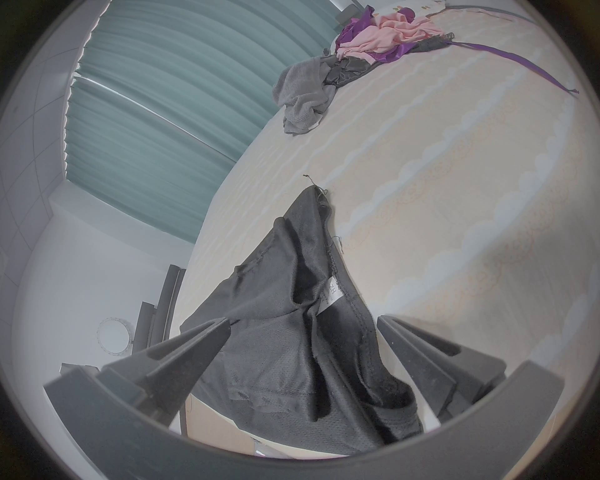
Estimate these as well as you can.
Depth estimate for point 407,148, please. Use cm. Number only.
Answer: 12.0
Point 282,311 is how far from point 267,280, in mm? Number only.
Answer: 55
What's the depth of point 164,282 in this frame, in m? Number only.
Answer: 1.801
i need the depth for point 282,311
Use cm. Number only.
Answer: 12.8
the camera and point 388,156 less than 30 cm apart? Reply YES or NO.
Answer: YES
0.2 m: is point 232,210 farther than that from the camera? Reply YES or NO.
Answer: YES
